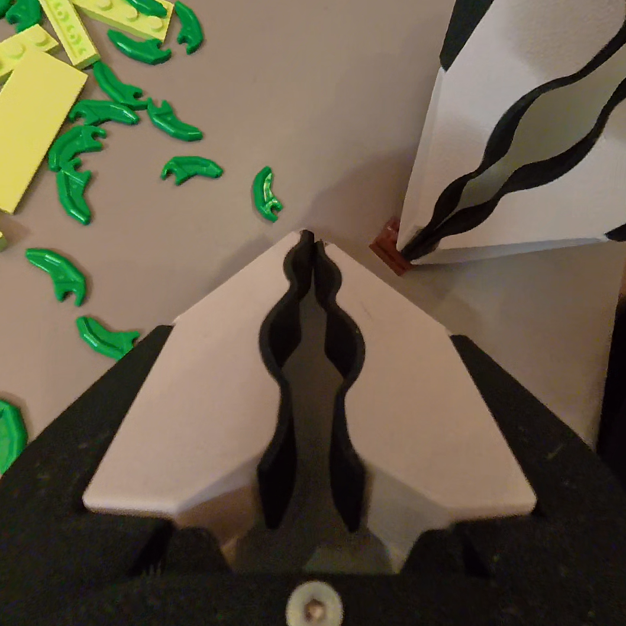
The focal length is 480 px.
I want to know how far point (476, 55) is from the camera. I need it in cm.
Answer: 10.6 cm
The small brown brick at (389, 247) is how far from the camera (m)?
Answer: 0.172 m
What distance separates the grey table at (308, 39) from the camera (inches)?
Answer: 7.2 in
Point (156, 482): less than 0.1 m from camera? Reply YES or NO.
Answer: YES
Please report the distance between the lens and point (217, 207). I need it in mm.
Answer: 152 mm
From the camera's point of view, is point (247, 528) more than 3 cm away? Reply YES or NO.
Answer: YES
